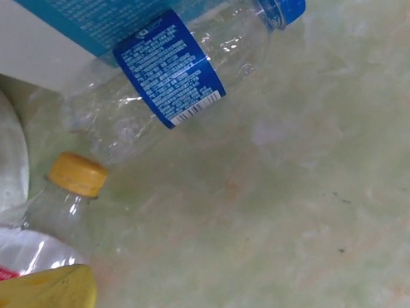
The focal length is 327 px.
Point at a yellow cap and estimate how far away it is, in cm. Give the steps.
Pixel: (71, 179)
Endpoints: (71, 192), (85, 157)
Span in pixels = sqrt((85 - 71)^2 + (192 - 157)^2) = 38 px
True span: about 2.1 cm
Depth = focal length * true span / span in pixels = 327 * 2.1 / 38 = 18.1 cm
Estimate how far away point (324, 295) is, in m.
0.198
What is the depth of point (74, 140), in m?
0.236
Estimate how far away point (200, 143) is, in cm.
22.2
